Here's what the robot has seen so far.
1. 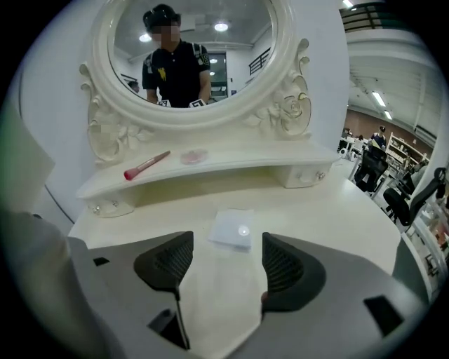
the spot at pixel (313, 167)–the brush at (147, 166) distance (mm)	366
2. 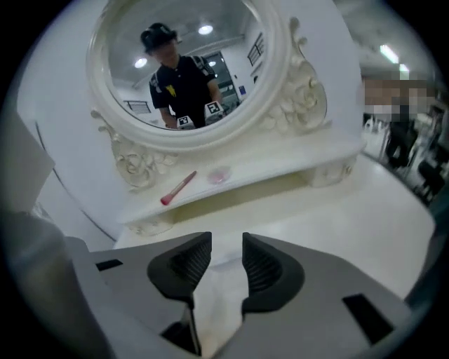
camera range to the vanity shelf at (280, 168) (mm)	175
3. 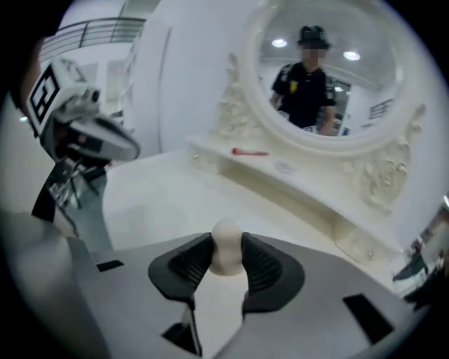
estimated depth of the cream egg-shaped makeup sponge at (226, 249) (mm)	100
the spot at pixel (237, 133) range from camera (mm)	361
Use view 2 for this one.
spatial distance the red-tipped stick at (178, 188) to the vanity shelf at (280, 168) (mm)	214
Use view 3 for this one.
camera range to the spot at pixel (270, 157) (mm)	283
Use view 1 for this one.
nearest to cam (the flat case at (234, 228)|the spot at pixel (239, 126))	flat case at (234, 228)
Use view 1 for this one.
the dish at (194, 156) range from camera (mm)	199
